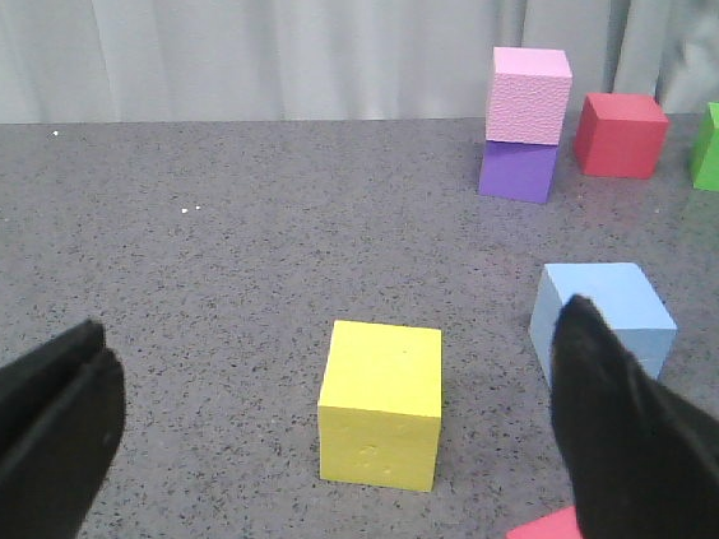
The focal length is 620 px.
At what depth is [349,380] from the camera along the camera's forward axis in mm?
318

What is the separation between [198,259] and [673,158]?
475mm

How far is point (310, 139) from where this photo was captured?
65.9 cm

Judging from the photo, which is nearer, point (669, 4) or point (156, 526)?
point (156, 526)

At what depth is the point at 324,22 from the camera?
0.639 m

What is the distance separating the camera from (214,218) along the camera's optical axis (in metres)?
0.540

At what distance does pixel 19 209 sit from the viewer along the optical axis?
547 mm

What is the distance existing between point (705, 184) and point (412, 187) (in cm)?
26.9

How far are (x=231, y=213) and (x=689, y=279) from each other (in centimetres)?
37.3

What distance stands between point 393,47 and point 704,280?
0.376m

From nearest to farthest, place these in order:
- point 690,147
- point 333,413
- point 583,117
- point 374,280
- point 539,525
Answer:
point 539,525 < point 333,413 < point 374,280 < point 583,117 < point 690,147

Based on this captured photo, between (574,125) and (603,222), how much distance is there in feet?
0.616

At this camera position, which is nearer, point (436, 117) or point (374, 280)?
point (374, 280)

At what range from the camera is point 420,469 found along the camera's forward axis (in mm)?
330

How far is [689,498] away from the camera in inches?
2.84

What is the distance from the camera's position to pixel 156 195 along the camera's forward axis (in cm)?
56.8

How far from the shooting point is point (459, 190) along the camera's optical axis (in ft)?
1.906

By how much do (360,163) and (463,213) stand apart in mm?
127

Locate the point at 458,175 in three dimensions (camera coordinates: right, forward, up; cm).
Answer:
(9.6, 60.2, 9.1)

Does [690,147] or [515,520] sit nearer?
[515,520]

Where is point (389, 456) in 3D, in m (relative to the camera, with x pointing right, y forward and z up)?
(0.015, 0.326, -0.095)

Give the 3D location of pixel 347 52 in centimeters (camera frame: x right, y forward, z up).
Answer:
(-1.3, 65.8, 23.2)

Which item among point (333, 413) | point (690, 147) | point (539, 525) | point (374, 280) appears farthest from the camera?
point (690, 147)
